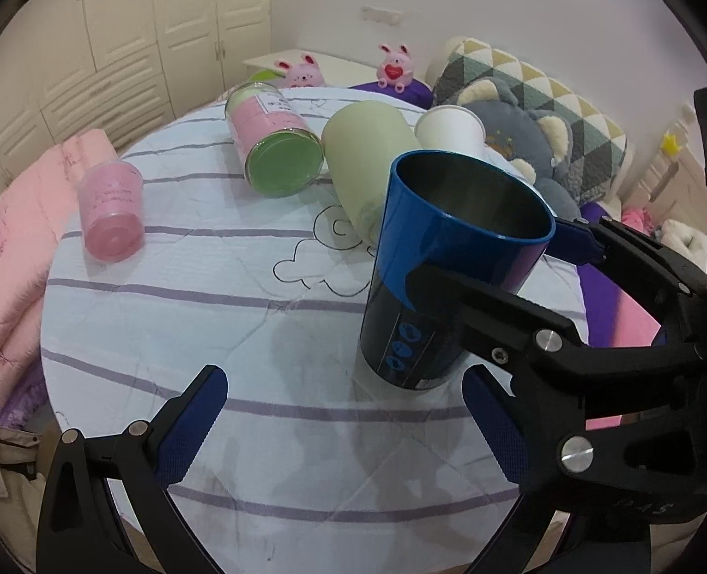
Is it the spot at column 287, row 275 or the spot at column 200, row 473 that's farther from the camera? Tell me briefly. The spot at column 287, row 275 is deeper.
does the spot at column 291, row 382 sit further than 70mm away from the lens Yep
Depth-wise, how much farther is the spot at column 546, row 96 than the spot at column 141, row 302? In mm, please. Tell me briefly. 410mm farther.
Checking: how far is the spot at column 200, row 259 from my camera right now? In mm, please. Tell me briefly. Approximately 186mm.
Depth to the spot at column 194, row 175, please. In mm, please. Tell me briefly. The camera is 232mm from the spot at column 194, row 175.
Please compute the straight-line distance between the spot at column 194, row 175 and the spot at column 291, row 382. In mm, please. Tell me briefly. It's about 219mm.
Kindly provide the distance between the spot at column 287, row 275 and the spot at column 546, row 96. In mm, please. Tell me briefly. approx 942mm
